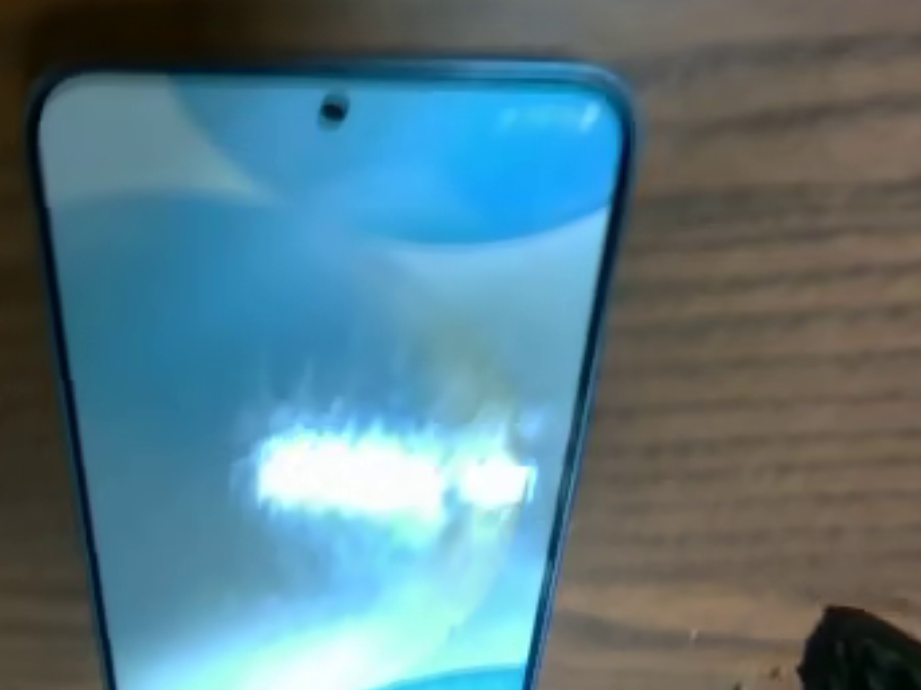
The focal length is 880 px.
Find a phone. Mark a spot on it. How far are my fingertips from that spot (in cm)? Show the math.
Where the fingertips would meet: pixel (341, 658), depth ≈ 9.5 cm
Phone: pixel (332, 225), depth ≈ 11.2 cm
Ahead = object depth - fingertip depth = 11.2 - 9.5 = 1.7 cm
Right of the fingertips ≈ -0.1 cm
Down from the fingertips ≈ -4.9 cm
Distance = sqrt(ahead^2 + right^2 + down^2) = sqrt(1.7^2 + (-0.1)^2 + (-4.9)^2) = 5.2 cm
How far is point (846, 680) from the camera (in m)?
0.087
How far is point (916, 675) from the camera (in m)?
0.078
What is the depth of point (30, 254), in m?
0.121
